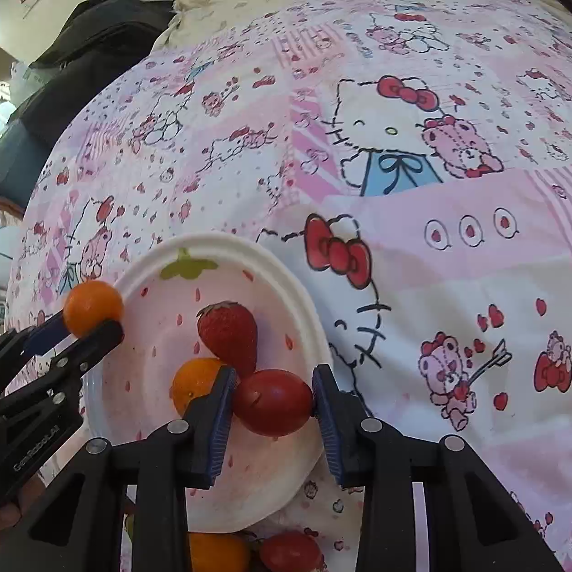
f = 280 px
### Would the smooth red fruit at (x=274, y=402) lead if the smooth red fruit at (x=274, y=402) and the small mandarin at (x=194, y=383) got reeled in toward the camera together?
Yes.

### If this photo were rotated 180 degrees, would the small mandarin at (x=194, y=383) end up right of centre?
Yes.

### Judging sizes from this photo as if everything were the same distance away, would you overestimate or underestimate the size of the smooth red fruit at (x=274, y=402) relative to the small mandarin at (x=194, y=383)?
Overestimate.

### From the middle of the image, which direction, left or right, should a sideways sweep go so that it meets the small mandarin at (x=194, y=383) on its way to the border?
Left.

